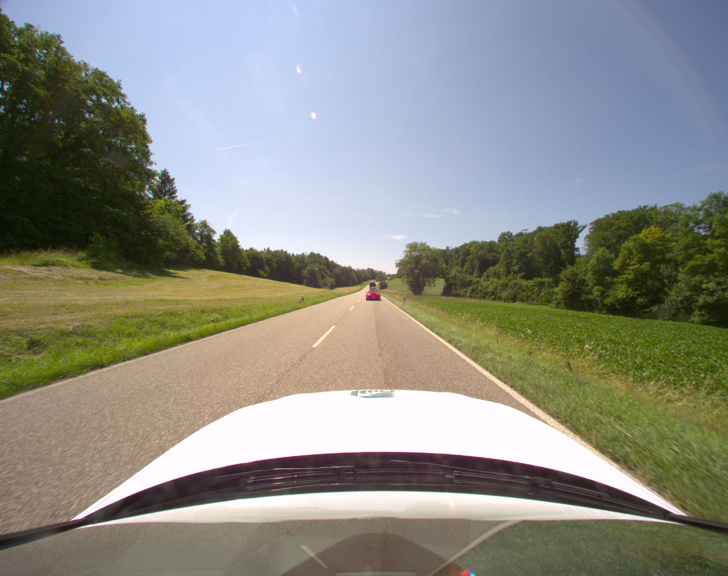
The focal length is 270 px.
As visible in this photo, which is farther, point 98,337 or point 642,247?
point 642,247

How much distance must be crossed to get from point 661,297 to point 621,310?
261 inches

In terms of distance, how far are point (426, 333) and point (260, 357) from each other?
533cm

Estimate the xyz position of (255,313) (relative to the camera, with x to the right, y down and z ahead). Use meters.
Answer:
(-5.86, 1.38, 14.07)

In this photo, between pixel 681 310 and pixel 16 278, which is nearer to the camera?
pixel 16 278

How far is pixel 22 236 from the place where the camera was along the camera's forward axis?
2578cm

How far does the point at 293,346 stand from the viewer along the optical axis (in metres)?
7.31

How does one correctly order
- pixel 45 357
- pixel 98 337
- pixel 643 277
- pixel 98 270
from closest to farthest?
pixel 45 357
pixel 98 337
pixel 98 270
pixel 643 277

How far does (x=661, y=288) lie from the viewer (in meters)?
45.3

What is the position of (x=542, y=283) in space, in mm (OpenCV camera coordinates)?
(43902, -687, 68853)

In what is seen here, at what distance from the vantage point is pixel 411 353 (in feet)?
20.6

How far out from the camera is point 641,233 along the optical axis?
47.7 m

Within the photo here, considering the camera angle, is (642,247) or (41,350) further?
(642,247)

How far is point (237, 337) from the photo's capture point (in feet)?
27.9

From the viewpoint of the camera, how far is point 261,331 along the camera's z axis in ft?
31.7

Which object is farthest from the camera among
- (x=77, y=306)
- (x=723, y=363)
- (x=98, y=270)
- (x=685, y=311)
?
(x=685, y=311)

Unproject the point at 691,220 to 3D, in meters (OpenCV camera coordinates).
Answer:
(46.43, -9.37, 39.26)

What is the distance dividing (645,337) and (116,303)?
99.7 feet

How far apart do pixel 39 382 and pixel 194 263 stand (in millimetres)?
80018

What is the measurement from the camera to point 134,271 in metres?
28.9

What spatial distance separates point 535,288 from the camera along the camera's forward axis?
70.4 metres

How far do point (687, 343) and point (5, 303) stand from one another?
32.3m

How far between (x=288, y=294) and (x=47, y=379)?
3038cm
